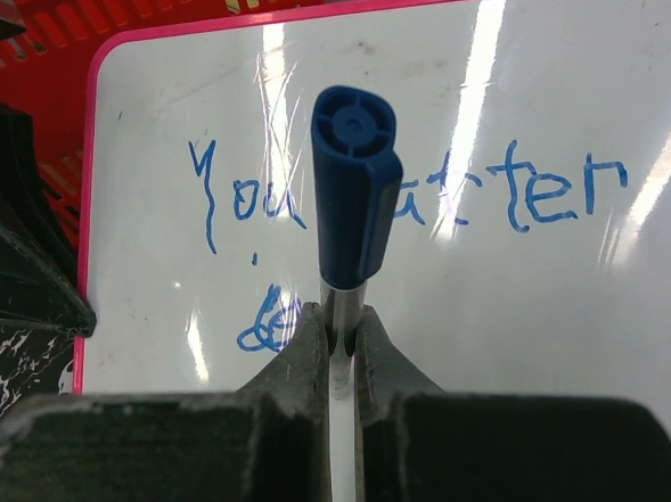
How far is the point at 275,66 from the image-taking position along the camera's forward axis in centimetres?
22.4

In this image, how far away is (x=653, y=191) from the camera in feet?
0.554

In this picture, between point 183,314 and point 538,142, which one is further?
point 183,314

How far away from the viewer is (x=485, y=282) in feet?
0.610

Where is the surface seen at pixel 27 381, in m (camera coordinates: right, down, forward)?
(-0.257, 0.109, 0.374)

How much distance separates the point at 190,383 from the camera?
0.227m

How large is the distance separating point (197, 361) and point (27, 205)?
0.125 meters

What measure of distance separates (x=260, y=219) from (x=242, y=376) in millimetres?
77

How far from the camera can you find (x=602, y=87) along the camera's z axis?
17.8cm

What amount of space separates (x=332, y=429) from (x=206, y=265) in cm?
10.1

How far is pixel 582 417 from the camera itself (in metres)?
0.033

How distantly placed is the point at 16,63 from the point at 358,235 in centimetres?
36.9

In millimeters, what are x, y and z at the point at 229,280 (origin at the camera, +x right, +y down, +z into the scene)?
(-53, 15, 223)

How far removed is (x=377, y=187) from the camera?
0.213 feet

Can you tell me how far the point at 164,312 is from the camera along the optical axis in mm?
233

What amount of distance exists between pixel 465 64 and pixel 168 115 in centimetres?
15.3

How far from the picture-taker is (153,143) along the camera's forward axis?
242mm

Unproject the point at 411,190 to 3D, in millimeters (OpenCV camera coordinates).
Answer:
(34, -27, 200)

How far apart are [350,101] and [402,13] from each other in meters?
0.168

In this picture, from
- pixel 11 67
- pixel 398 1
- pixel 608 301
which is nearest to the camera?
pixel 608 301

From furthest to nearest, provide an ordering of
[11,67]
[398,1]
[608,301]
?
[11,67] → [398,1] → [608,301]

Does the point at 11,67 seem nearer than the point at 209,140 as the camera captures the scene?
No

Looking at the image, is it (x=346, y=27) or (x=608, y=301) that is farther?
(x=346, y=27)
